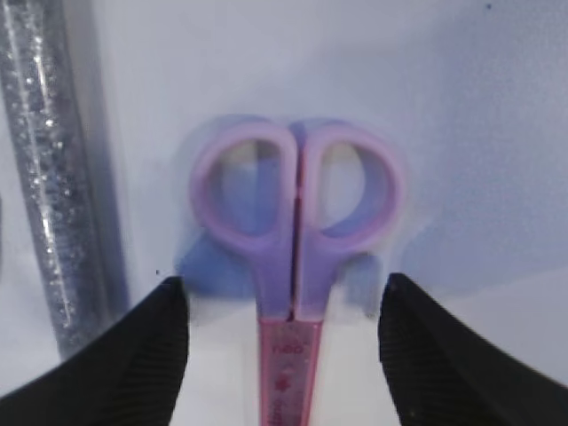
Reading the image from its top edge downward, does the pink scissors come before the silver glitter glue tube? no
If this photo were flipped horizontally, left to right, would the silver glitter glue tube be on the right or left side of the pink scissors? right
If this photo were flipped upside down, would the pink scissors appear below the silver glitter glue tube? no
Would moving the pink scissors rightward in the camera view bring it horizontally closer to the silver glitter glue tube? no
